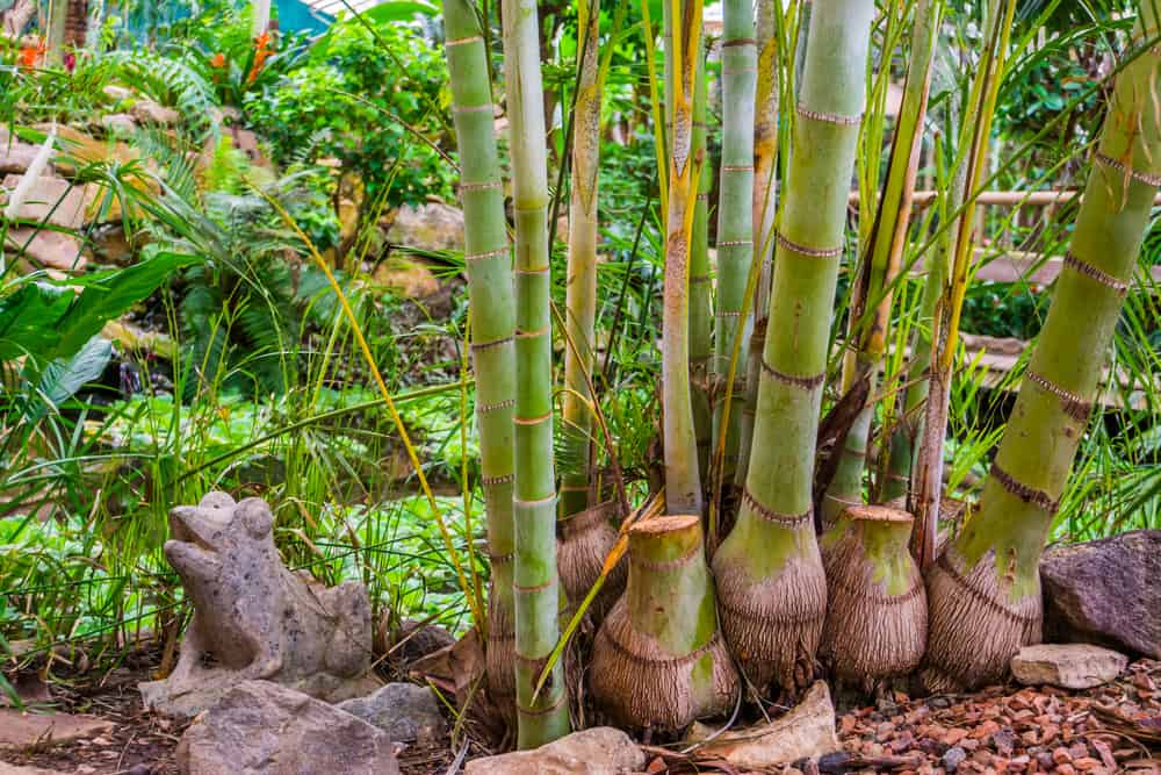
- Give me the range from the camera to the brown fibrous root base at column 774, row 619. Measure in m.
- That's 2.19 metres.
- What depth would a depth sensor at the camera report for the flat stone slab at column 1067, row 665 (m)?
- Maybe 2.20 metres.
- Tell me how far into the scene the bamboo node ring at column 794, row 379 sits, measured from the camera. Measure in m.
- I'd estimate 2.11 metres.
